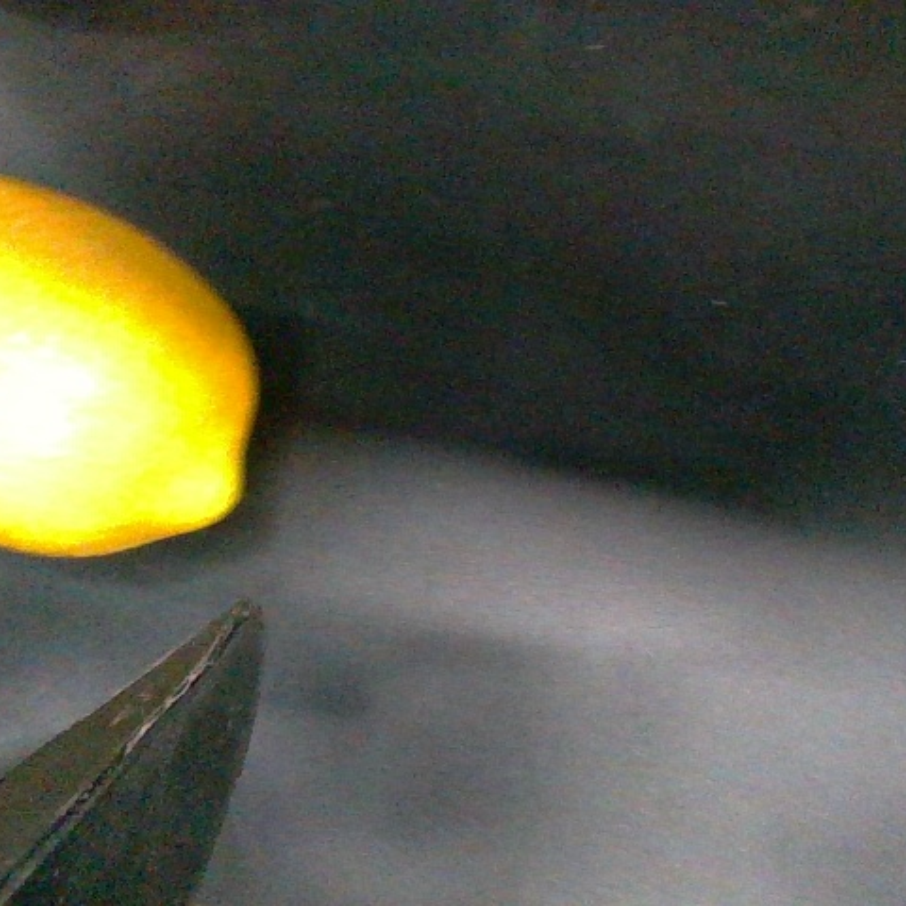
(1) Tell me the end-effector-frame translation to the lemon @ x=68, y=369.
Solution: Left by 87 mm; up by 18 mm; forward by 46 mm.
